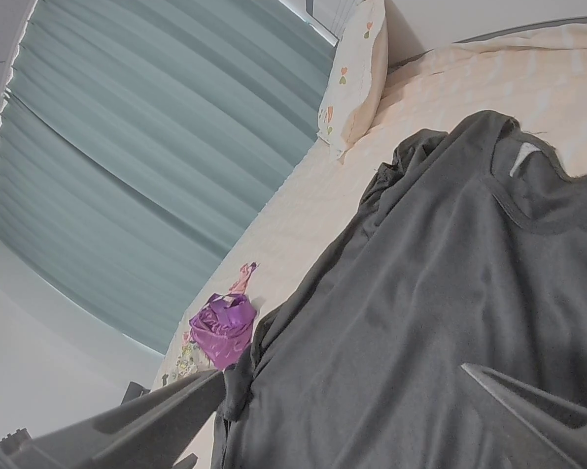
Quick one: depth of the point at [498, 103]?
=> Approx. 23.0 centimeters.
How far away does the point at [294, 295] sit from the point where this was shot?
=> Approx. 36.6 centimeters.
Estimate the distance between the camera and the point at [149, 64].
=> Approx. 136.2 centimeters.
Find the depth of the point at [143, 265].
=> Approx. 208.9 centimeters.
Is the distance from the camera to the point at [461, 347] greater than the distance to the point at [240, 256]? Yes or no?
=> No.
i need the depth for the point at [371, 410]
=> Approx. 15.5 centimeters.
